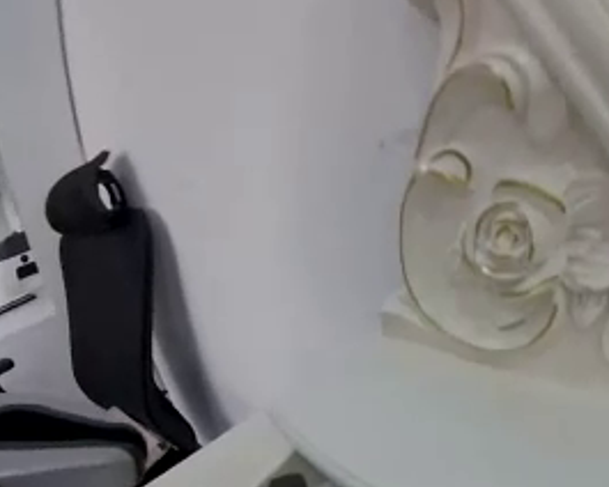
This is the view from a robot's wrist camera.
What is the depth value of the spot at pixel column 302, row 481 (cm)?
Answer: 15.2 cm
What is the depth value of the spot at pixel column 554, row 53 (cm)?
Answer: 14.5 cm
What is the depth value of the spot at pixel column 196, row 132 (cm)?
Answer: 52.1 cm
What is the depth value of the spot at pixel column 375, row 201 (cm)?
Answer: 31.3 cm
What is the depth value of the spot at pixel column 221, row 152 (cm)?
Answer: 48.5 cm
